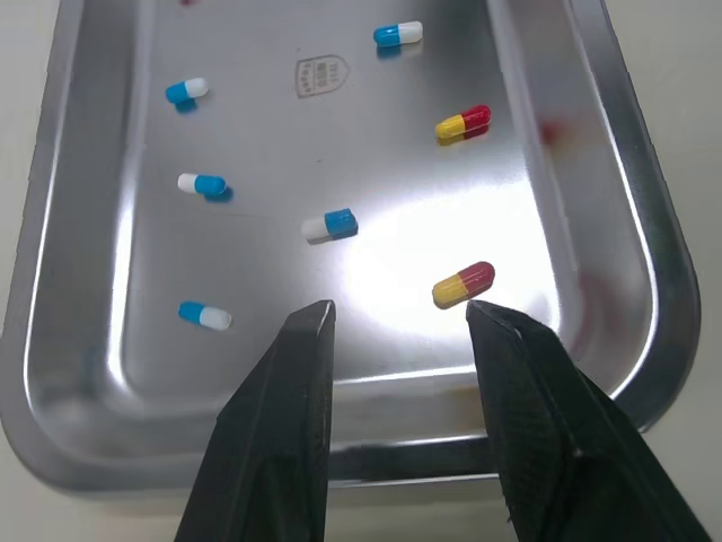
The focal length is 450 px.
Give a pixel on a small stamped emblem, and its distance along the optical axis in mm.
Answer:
(318, 77), 185 mm

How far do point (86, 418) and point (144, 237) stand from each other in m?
0.070

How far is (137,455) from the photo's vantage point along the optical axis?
130 mm

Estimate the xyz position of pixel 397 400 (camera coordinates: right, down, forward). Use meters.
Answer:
(0.011, 0.039, 0.137)

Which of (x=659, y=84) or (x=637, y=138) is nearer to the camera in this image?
(x=637, y=138)

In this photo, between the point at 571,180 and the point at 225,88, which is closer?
the point at 571,180

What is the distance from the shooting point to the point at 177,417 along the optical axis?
5.93 inches

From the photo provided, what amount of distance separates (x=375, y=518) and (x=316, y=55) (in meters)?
0.176

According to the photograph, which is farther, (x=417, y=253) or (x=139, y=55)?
(x=139, y=55)

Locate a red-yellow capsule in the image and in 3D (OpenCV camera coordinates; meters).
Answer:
(463, 286), at (0.032, 0.004, 0.141)

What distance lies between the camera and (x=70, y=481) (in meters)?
0.130

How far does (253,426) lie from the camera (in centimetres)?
6.2

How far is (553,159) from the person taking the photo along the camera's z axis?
14.9 centimetres

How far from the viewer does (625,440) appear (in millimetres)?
58

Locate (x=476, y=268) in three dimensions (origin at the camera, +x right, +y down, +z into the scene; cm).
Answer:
(3.6, -0.1, 14.4)

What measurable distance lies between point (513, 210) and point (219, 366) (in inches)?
4.51

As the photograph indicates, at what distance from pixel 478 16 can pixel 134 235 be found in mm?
164

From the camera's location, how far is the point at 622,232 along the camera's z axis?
0.122 m

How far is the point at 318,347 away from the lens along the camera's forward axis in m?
0.077
